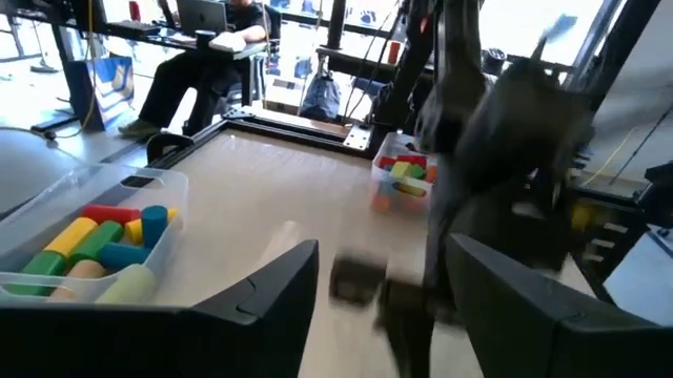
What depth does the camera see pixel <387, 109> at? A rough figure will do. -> 693 mm
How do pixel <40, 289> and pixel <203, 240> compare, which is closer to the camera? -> pixel <40, 289>
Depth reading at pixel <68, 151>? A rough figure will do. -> 2239 mm
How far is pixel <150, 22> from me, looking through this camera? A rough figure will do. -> 2128 mm
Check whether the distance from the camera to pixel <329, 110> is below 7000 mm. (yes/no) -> yes
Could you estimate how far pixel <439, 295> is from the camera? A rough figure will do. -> 212 mm
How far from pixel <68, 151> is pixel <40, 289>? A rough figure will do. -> 2500 mm
